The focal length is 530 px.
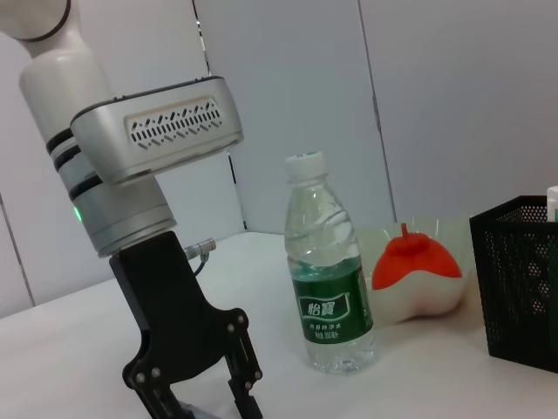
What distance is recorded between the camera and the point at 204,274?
80.5 centimetres

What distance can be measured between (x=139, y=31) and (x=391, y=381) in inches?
29.58

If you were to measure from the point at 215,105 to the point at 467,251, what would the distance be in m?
0.370

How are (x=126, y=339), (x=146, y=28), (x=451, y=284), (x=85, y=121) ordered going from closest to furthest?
1. (x=85, y=121)
2. (x=451, y=284)
3. (x=126, y=339)
4. (x=146, y=28)

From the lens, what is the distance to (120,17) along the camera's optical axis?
896 mm

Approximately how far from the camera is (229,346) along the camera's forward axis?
34.2 centimetres

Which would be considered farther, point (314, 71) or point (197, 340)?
point (314, 71)

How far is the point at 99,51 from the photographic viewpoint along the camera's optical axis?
87.9 centimetres

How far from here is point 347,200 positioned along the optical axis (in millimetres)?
801

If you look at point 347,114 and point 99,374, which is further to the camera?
point 347,114

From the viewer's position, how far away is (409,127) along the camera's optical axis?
67.1 cm

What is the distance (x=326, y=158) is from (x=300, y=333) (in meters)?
0.355

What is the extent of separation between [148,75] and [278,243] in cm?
37.2

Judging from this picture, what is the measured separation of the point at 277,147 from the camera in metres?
0.901

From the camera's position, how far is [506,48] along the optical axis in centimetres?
54.6

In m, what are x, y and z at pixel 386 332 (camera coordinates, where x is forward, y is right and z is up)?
(0.486, 0.093, -0.111)

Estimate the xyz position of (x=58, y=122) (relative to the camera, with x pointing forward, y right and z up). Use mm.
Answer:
(322, -137, 53)

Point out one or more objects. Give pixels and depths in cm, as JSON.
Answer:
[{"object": "bottle", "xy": [330, 283], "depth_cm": 40.9}]
